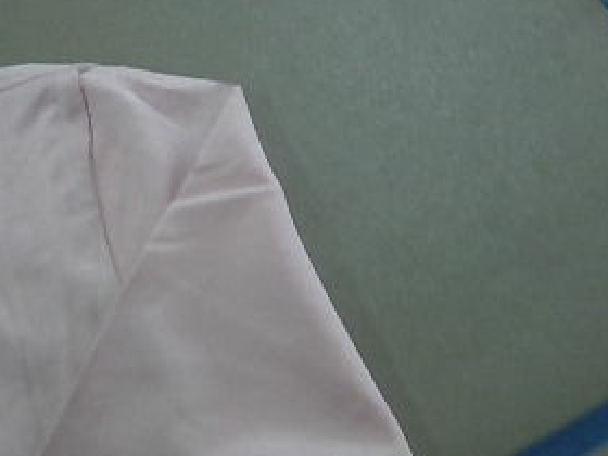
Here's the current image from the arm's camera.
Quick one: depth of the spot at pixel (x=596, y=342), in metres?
0.29 metres.

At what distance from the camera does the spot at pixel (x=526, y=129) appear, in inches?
13 inches.

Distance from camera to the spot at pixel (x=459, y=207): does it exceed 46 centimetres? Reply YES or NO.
NO.

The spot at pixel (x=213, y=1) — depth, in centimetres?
37 centimetres.

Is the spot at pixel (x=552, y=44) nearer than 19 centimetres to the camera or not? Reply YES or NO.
NO.

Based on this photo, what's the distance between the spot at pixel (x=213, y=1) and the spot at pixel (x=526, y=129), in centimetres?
13 centimetres.

